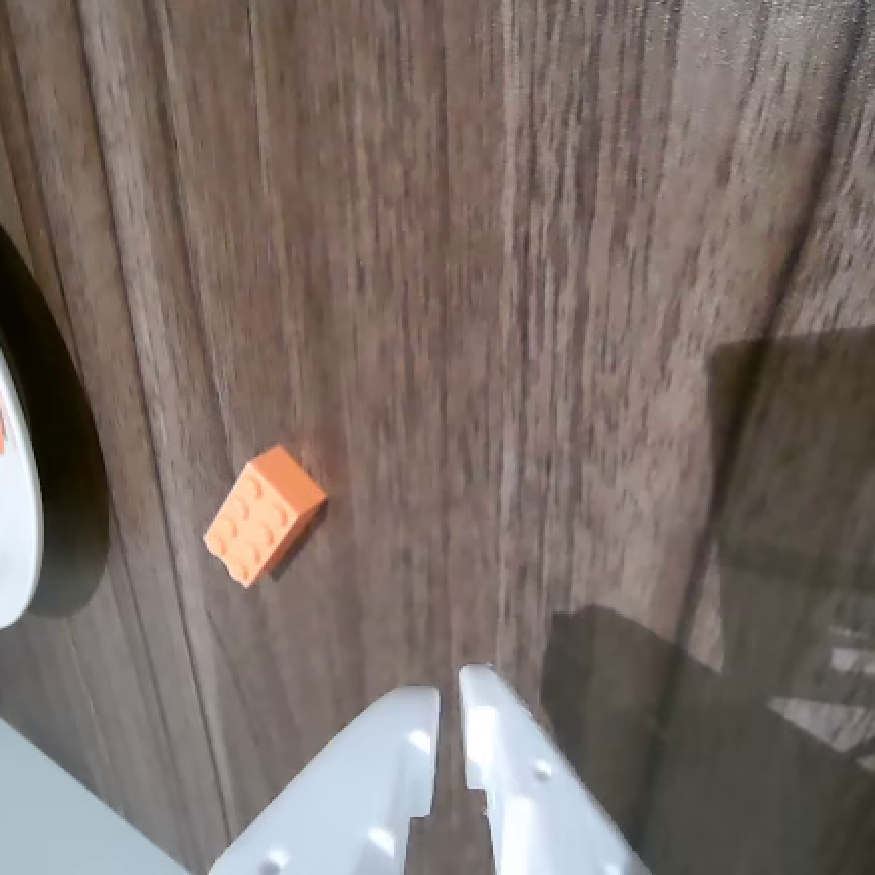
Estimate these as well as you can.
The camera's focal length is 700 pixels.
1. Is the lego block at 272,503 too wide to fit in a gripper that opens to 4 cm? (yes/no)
no
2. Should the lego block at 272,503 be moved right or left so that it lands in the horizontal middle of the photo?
right
